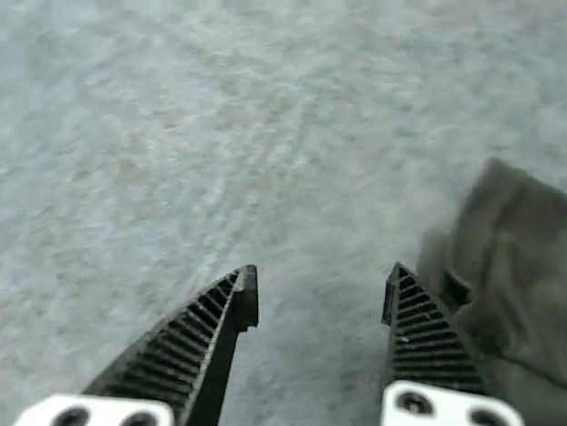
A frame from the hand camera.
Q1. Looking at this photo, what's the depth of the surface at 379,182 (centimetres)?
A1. 19.0 cm

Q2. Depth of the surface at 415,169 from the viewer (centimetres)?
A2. 19.3 cm

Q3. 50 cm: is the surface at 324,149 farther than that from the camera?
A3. no

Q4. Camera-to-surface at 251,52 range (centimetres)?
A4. 20.5 cm

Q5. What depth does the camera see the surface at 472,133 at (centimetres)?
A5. 19.8 cm

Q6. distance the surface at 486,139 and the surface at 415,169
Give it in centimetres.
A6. 3.8 cm

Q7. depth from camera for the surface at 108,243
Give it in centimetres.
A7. 17.9 cm

